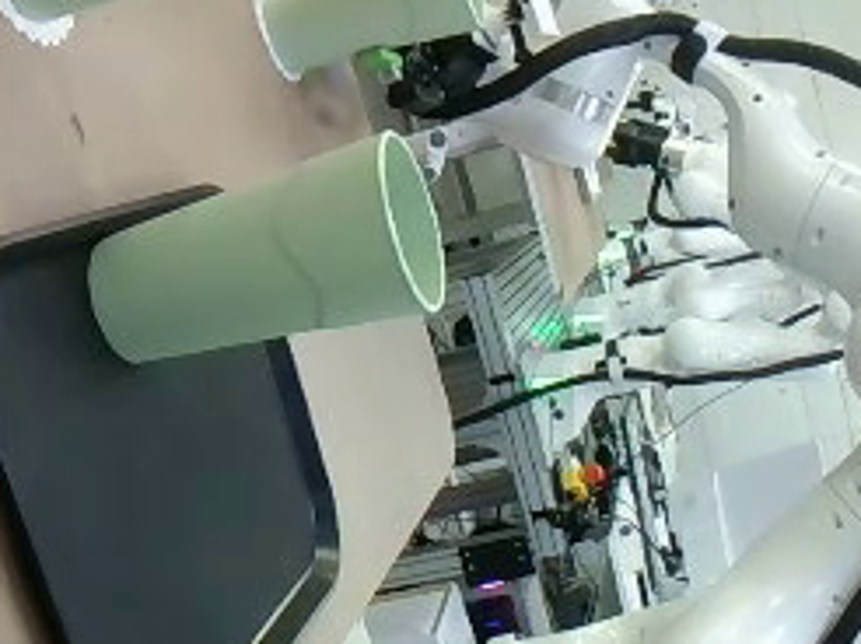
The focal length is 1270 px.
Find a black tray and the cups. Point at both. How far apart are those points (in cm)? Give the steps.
Black tray: at (162, 509), depth ≈ 63.1 cm
Cups: at (267, 257), depth ≈ 56.1 cm
Offset across the image ≈ 12.9 cm
Depth offset = 63.1 − 56.1 = 7.0 cm
Distance = √(offset across the image² + depth offset²) = √(12.9² + 7.0²) = 14.7 cm
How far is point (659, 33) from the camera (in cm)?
105.2
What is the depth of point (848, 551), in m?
0.983
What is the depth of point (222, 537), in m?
0.689
